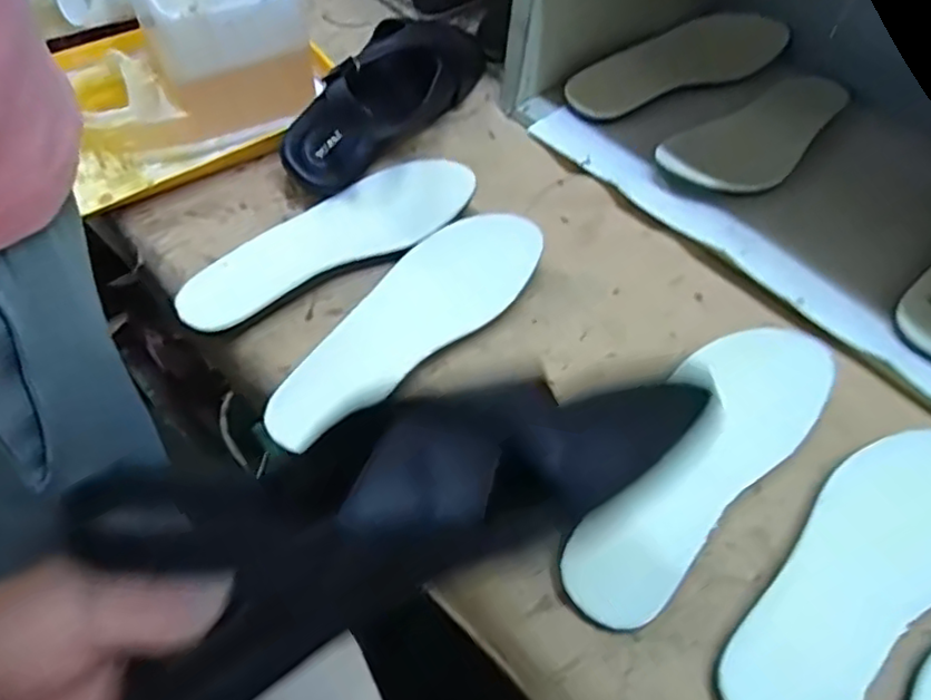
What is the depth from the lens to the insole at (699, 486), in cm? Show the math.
Edges: (800, 333), (574, 604)
Physical size parallel to the image plane ≈ 22.3 cm
Apparent size = sqrt((800 - 574)^2 + (604 - 333)^2) = 353 px
Focal length ≈ 680 px
Depth = focal length * physical size / apparent size = 680 * 22.3 / 353 = 43.0 cm
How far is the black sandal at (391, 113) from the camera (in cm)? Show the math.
Edges: (299, 184), (459, 28)
Physical size parallel to the image plane ≈ 19.2 cm
Apparent size = sqrt((459 - 299)^2 + (184 - 28)^2) = 223 px
Depth = focal length * physical size / apparent size = 680 * 19.2 / 223 = 58.5 cm
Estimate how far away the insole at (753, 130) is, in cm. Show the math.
Edges: (672, 173), (844, 87)
Physical size parallel to the image plane ≈ 17.0 cm
Apparent size = sqrt((844 - 672)^2 + (173 - 87)^2) = 192 px
Depth = focal length * physical size / apparent size = 680 * 17.0 / 192 = 60.2 cm
